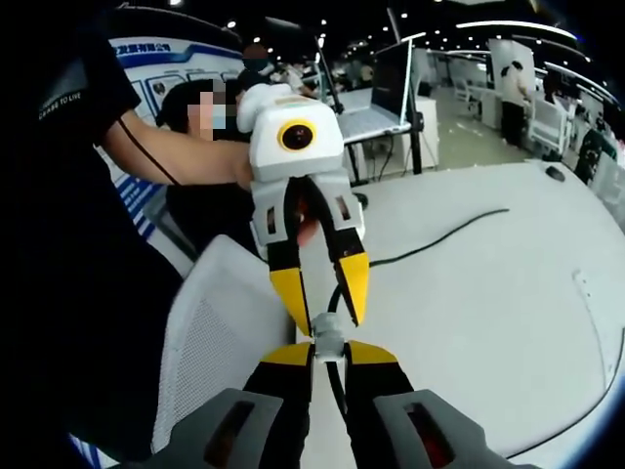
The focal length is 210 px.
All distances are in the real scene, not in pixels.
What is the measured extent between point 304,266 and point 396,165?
1.97 metres

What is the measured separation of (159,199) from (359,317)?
90.0cm

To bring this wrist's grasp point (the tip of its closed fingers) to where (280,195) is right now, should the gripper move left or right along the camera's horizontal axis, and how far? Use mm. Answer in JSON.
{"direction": "left", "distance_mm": 37}

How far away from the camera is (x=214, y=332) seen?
0.806ft

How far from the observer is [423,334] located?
24.7 cm

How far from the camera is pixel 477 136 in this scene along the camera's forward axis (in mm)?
2124

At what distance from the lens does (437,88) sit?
3137 millimetres

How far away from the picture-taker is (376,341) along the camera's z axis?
10.34 inches

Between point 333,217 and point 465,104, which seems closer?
point 333,217

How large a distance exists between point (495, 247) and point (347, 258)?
350 millimetres

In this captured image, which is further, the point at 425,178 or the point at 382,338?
the point at 425,178

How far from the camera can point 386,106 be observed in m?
0.50

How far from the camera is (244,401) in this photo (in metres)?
0.05

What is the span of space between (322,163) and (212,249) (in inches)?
8.49

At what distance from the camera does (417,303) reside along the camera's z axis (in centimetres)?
28.3

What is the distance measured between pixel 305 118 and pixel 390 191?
419 millimetres

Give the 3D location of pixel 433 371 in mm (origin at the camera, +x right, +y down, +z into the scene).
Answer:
(147, 170, 204)

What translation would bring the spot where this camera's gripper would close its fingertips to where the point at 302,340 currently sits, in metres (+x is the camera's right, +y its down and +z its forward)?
(-0.033, 0.089, 0.169)

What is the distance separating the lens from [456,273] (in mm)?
294

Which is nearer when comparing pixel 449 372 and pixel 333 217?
pixel 333 217

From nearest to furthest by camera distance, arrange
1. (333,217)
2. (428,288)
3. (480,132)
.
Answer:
(333,217) → (428,288) → (480,132)

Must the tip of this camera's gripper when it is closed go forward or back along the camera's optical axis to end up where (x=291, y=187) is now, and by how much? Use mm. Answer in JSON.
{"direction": "forward", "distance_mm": 47}

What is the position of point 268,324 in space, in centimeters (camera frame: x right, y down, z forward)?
(-8.8, 13.5, 31.5)

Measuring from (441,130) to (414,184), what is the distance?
9.888 ft

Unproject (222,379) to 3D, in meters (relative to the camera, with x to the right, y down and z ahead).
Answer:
(-0.138, 0.191, 0.218)

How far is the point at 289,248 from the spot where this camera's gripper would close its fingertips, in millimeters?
66

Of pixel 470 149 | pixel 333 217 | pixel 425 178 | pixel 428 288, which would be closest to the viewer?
pixel 333 217
